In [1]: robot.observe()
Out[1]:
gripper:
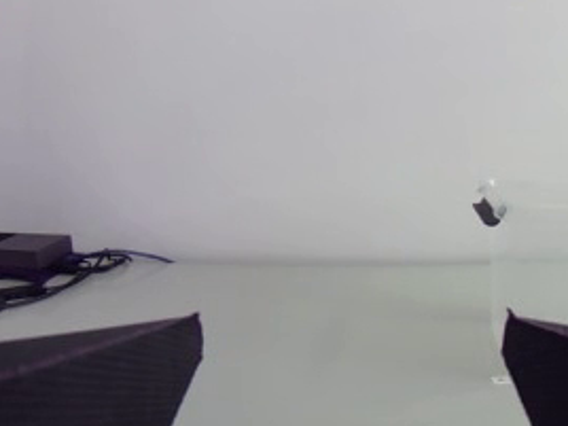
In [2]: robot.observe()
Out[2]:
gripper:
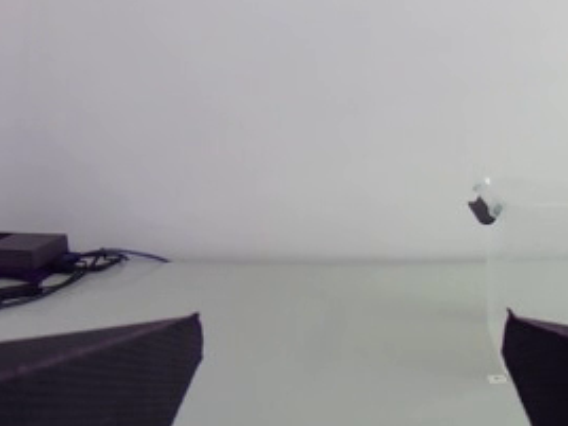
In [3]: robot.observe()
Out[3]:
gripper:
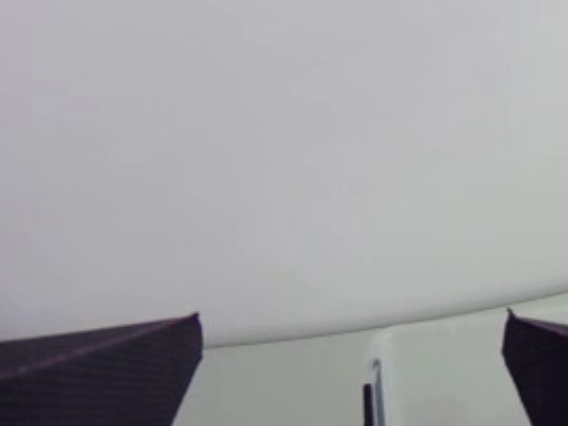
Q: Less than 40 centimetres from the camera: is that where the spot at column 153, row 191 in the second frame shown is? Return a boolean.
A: false
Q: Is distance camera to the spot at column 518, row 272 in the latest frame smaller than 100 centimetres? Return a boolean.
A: true
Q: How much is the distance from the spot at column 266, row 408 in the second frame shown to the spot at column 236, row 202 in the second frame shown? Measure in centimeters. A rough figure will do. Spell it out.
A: forty-six centimetres
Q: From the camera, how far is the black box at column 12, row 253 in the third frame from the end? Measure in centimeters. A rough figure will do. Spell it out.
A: seventy-four centimetres
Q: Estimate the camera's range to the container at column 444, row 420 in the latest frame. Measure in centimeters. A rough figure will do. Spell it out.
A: forty centimetres
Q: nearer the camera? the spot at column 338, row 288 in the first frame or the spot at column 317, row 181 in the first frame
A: the spot at column 338, row 288 in the first frame
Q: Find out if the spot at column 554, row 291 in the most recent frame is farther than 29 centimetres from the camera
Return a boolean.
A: true
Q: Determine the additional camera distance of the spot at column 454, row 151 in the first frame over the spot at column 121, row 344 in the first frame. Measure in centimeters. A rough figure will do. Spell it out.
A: sixty-eight centimetres
